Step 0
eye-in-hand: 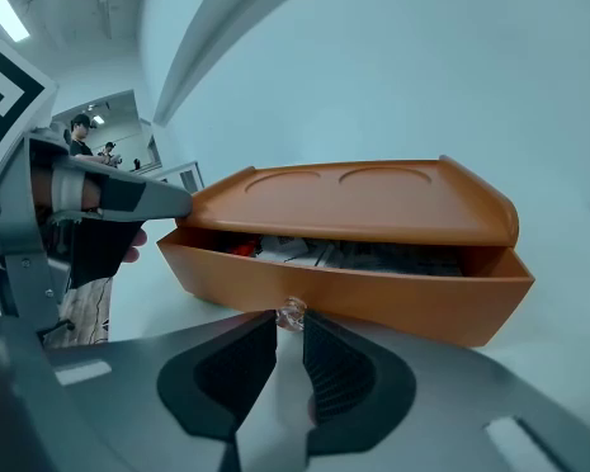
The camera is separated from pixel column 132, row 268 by 22.2 centimeters.
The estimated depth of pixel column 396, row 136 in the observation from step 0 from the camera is 39.4 centimeters.
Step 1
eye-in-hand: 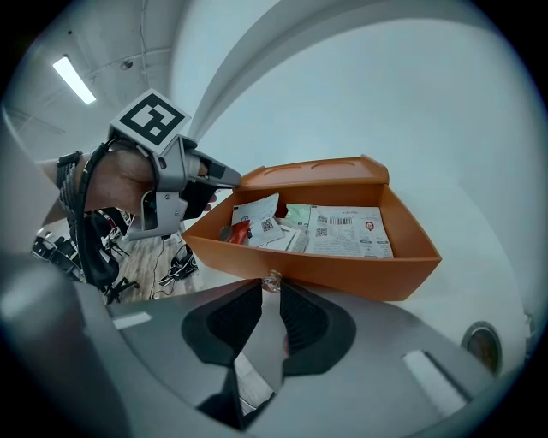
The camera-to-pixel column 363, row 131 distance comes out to 36.2 centimeters.
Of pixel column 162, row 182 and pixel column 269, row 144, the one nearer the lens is pixel column 162, row 182.
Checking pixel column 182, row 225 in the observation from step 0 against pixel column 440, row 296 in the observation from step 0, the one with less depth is pixel column 440, row 296 in the observation from step 0.
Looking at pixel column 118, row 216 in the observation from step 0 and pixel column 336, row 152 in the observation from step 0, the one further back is pixel column 336, row 152 in the observation from step 0.
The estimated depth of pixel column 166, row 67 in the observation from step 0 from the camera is 92.4 centimeters.
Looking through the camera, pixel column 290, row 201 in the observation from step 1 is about 19.6 centimeters away.
